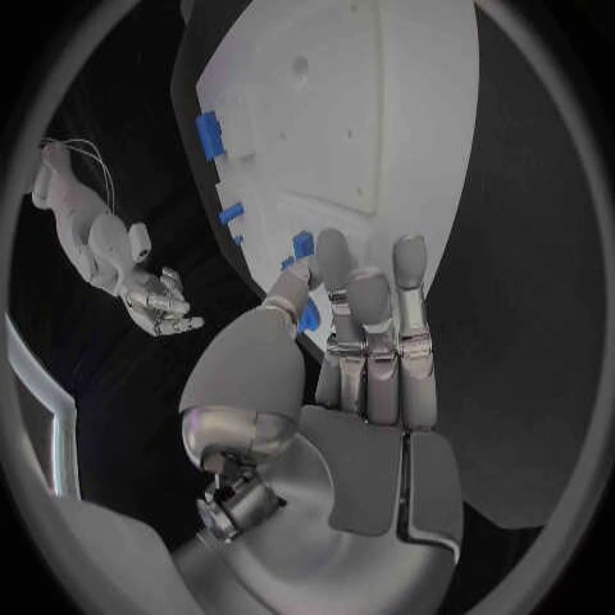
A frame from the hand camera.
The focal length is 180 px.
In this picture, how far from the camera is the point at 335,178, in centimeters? Approx. 11.2cm.
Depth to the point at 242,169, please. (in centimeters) Approx. 18.7cm.
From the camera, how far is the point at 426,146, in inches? Approx. 2.4in.
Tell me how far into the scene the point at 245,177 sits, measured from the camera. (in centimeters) Approx. 19.2cm.
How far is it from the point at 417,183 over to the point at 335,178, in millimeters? Approx. 57mm.
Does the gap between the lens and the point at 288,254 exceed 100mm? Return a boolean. True
